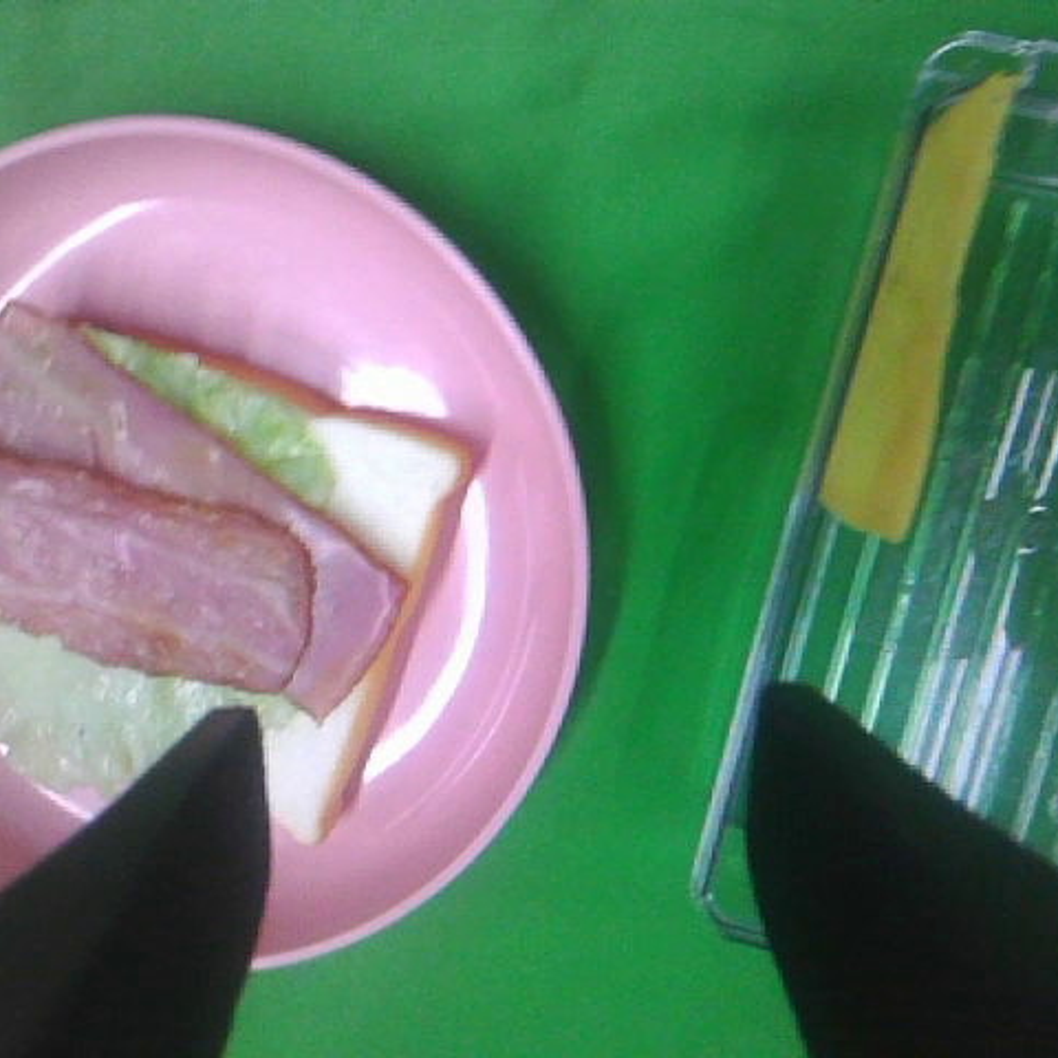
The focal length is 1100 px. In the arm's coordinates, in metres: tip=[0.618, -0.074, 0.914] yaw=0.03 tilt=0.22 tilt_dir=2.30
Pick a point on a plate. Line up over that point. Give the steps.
Plate: at (210, 232)
Spot straight below the gripper: (565, 507)
Offset right in the image ≈ -0.095 m
Offset up in the image ≈ 0.063 m
Image right, in the arm's axes = (cos(yaw), sin(yaw)) = (cos(0.03), sin(0.03)) = (1.000, 0.030)
Image up, in the arm's axes = (-sin(yaw), cos(yaw)) = (-0.030, 1.000)
Move = offset right · image right + offset up · image up = -0.095 · (1.000, 0.030) + 0.063 · (-0.030, 1.000) = (-0.097, 0.060) m
Goal = tip + move = (0.618, -0.074) + (-0.097, 0.060) = (0.521, -0.014) m
Distance to move = √((-0.097)² + 0.060²) = 0.114 m
Lined up before moving (within 0.02 m)? 0.114 ≥ 0.02, so no
